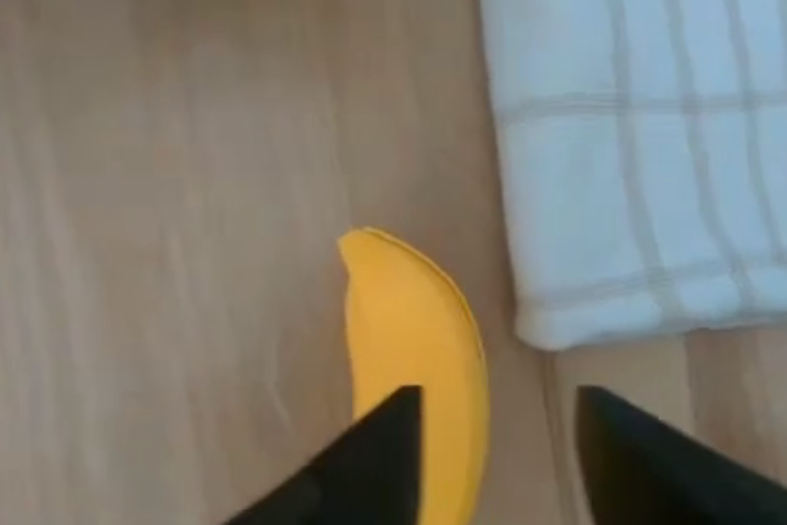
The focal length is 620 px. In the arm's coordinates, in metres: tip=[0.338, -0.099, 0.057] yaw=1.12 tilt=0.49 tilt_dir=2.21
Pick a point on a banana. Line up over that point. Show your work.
Banana: pixel (412, 330)
Where the gripper would land: (457, 406)
Offset right in the image ≈ -0.011 m
Offset up in the image ≈ 0.017 m
Image right, in the arm's axes = (cos(yaw), sin(yaw)) = (cos(1.12), sin(1.12)) = (0.436, 0.900)
Image up, in the arm's axes = (-sin(yaw), cos(yaw)) = (-0.900, 0.436)
Move = offset right × image right + offset up × image up = -0.011 × (0.436, 0.900) + 0.017 × (-0.900, 0.436) = (-0.020, -0.002) m
Target = tip + move = (0.338, -0.099) + (-0.020, -0.002) = (0.318, -0.101) m
Distance to move = √((-0.020)² + (-0.002)²) = 0.02010 m
Lined up before moving (within 0.02 m)? 0.02010 ≥ 0.02, so no
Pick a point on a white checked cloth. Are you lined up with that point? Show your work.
White checked cloth: pixel (774, 115)
Where the gripper would land: (457, 406)
Offset right in the image ≈ 0.098 m
Offset up in the image ≈ 0.082 m
Image right, in the arm's axes = (cos(yaw), sin(yaw)) = (cos(1.12), sin(1.12)) = (0.436, 0.900)
Image up, in the arm's axes = (-sin(yaw), cos(yaw)) = (-0.900, 0.436)
Move = offset right × image right + offset up × image up = 0.098 × (0.436, 0.900) + 0.082 × (-0.900, 0.436) = (-0.031, 0.124) m
Target = tip + move = (0.338, -0.099) + (-0.031, 0.124) = (0.307, 0.025) m
Distance to move = √((-0.031)² + 0.124²) = 0.128 m
Lined up (within 0.02 m)? 0.128 ≥ 0.02, so no
